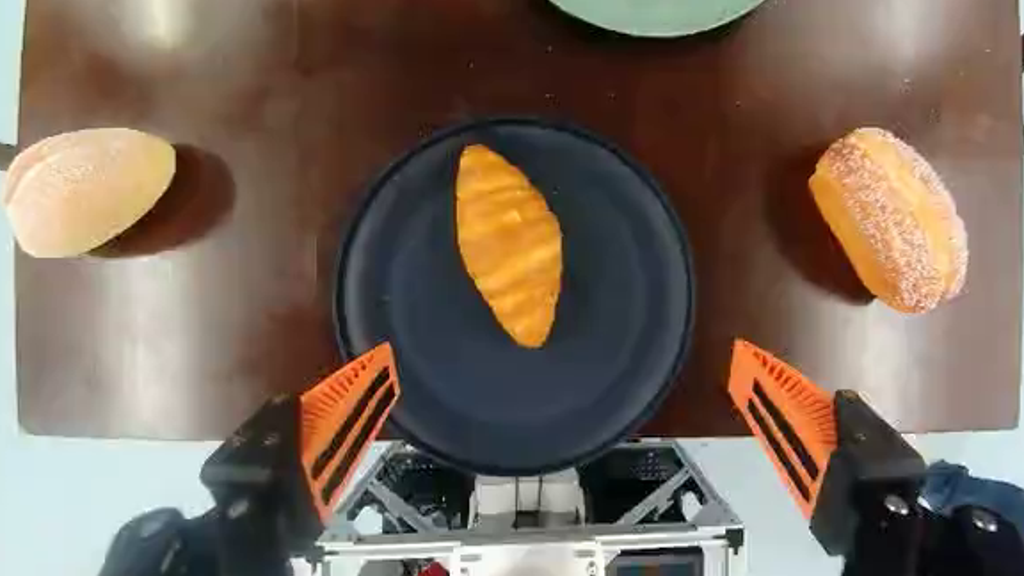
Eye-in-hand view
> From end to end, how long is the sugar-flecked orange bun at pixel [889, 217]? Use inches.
5 in
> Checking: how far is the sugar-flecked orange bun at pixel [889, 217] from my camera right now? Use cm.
28 cm
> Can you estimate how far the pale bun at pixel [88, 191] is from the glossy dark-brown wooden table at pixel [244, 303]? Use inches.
4 in
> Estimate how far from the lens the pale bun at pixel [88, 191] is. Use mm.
263 mm
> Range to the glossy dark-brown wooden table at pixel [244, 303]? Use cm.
32 cm
